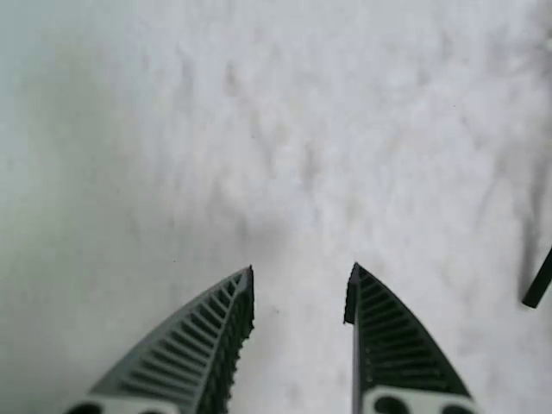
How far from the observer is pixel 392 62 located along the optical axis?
0.15m

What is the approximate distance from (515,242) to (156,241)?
0.14 m

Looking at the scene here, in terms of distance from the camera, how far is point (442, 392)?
7.8cm

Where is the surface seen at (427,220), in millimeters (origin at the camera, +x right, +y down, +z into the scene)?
(60, 7, 148)

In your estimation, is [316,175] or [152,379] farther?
[316,175]

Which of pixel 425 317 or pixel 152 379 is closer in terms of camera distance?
pixel 152 379

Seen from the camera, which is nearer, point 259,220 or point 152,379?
point 152,379

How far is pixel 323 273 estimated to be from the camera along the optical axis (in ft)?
0.49

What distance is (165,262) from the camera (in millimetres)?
155

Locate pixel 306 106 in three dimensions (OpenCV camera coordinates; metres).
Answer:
(0.015, -0.037, 0.152)

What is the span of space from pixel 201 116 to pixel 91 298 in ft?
0.28

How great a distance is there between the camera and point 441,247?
14.7 centimetres

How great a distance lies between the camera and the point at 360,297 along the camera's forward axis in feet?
0.35

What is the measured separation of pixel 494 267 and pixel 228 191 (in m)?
0.10

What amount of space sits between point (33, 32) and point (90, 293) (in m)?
0.11

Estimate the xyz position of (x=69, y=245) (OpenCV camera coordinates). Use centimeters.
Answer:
(-8.0, 1.7, 15.9)

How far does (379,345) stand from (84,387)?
0.12 metres

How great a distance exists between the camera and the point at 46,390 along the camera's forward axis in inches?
6.16

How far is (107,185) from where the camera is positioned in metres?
0.16

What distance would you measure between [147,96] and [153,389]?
11.6cm

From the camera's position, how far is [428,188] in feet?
0.49
